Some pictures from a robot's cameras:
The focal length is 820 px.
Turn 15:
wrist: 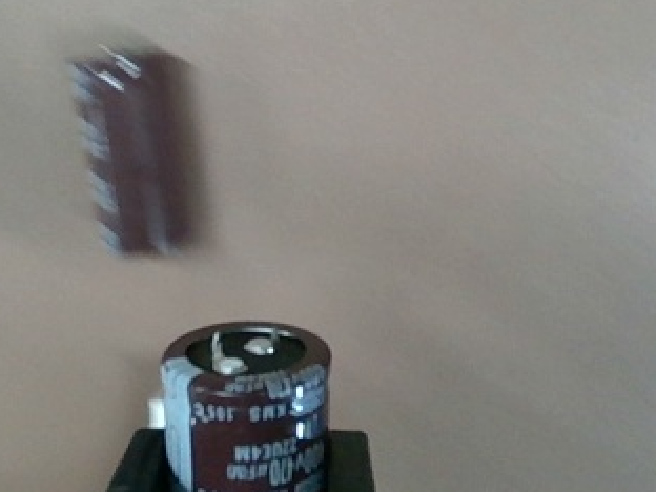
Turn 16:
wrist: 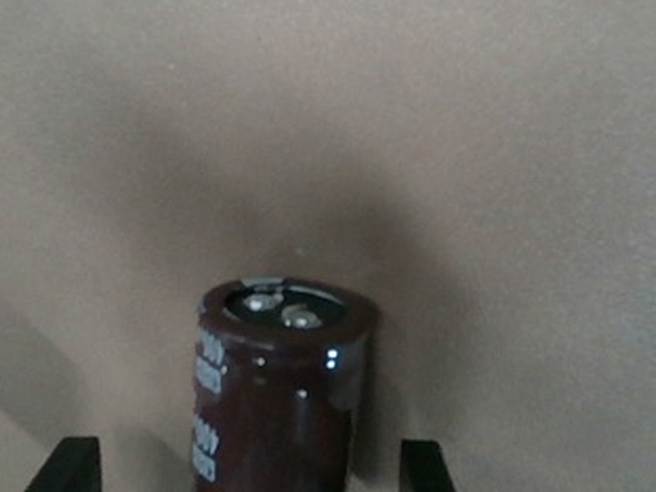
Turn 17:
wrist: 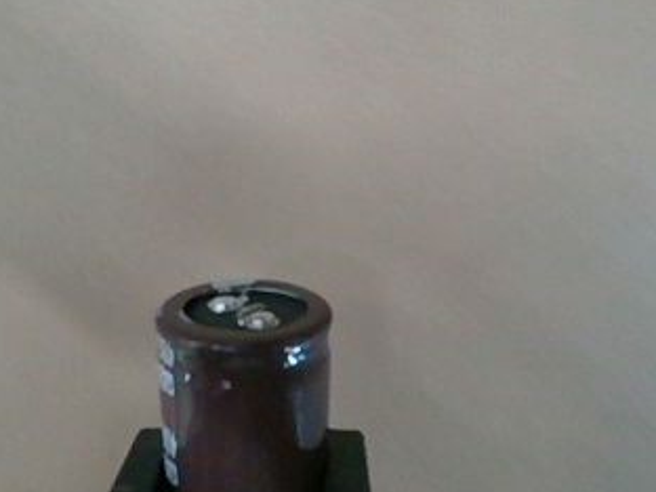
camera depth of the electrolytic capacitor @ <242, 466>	135 millimetres.
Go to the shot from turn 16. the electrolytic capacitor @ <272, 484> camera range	141 millimetres.
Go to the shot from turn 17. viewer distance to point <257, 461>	135 millimetres.
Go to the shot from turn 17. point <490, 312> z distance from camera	212 millimetres.
